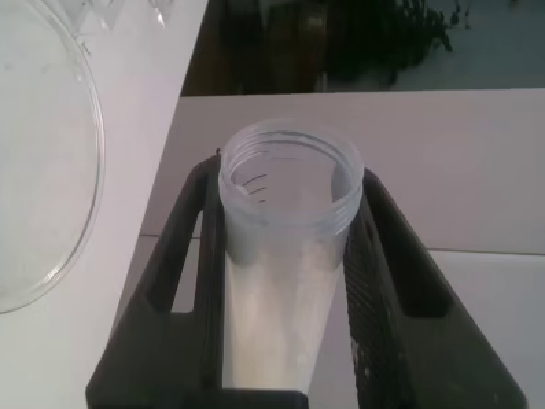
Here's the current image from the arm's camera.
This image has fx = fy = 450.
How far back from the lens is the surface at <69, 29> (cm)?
about 26.5cm
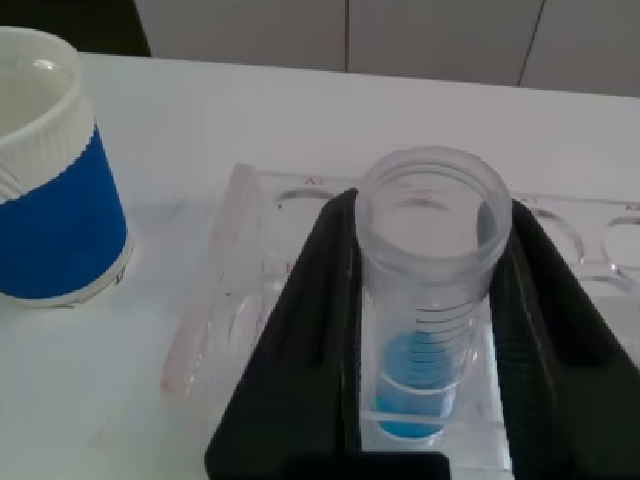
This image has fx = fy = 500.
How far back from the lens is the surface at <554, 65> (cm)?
about 98.4cm
